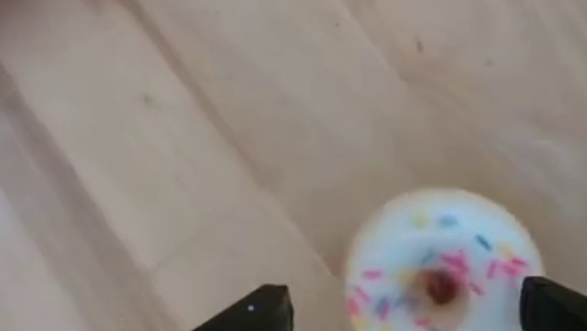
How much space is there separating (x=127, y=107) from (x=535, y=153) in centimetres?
11.3

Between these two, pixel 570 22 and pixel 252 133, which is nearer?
pixel 570 22

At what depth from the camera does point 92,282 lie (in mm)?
154

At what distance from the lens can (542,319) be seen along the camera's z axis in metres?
0.088

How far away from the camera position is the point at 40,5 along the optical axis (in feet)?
0.526

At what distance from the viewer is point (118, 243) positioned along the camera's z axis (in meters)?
0.151

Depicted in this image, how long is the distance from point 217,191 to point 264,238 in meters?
0.019

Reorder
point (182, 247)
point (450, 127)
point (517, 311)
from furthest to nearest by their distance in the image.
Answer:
point (182, 247), point (450, 127), point (517, 311)

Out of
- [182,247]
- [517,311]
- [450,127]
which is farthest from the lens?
[182,247]

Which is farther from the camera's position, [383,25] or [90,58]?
[90,58]

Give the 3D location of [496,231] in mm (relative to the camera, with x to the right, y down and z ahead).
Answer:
(45, 14, 104)

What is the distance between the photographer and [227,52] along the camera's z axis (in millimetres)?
142

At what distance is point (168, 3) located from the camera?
0.147 m

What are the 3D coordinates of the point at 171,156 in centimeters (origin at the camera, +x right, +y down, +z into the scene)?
(-3.4, -0.2, 14.7)

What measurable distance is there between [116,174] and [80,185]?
0.013 metres

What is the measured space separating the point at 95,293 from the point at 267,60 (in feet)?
0.282

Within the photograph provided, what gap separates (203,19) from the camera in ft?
0.473

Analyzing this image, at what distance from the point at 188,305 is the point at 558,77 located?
0.117 meters

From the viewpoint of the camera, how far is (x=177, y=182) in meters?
0.146

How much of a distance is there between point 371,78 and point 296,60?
0.021 metres

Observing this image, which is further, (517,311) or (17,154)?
(17,154)

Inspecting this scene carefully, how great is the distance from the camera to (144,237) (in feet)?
0.489

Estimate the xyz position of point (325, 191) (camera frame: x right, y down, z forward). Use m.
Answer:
(0.009, 0.007, 0.133)
